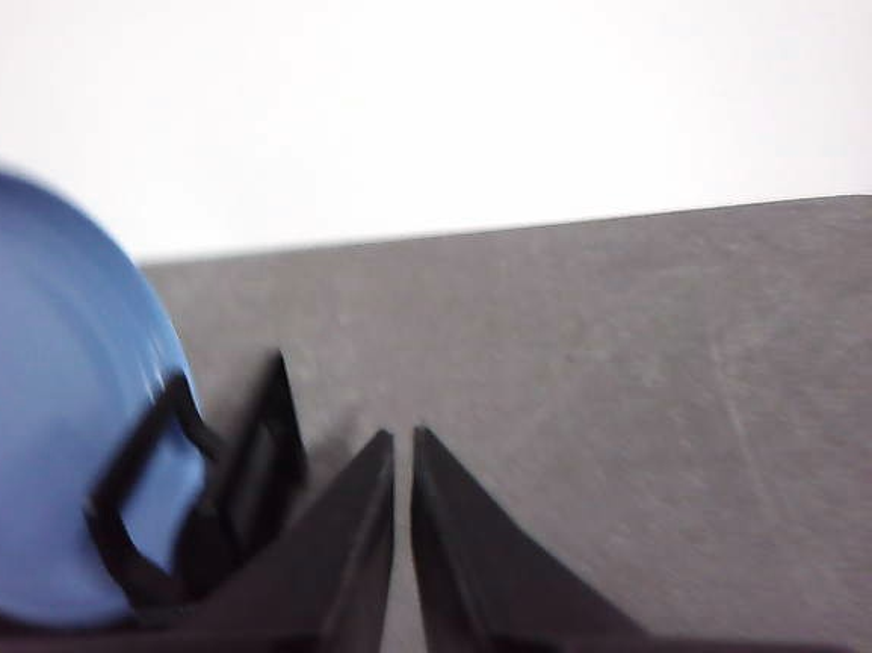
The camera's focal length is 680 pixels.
how much left or right till im lined up with the blue plate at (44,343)
I need it in mm. 172 millimetres left
